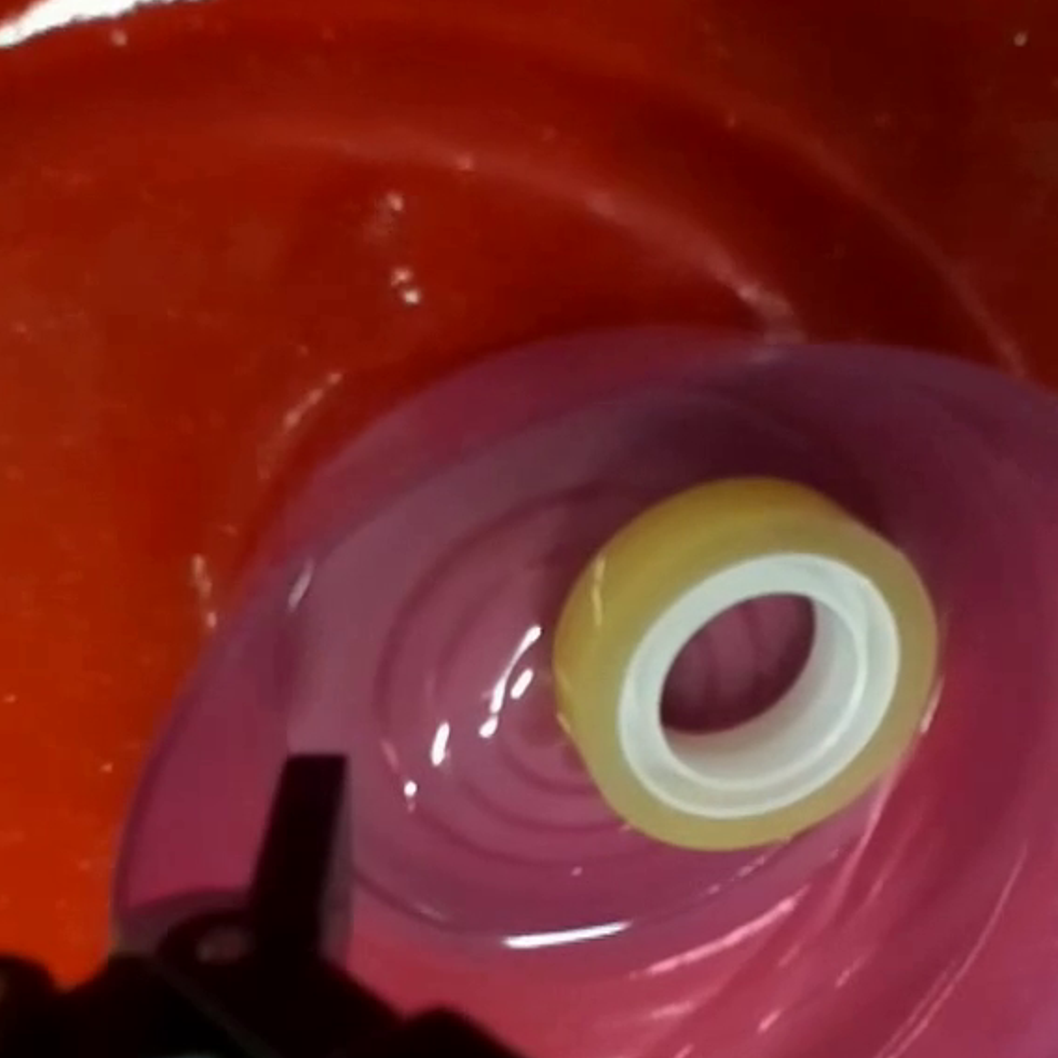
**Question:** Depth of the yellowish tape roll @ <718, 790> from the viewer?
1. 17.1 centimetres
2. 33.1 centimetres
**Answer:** 1.

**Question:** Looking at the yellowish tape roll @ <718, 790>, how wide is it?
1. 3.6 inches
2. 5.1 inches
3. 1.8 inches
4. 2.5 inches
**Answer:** 3.

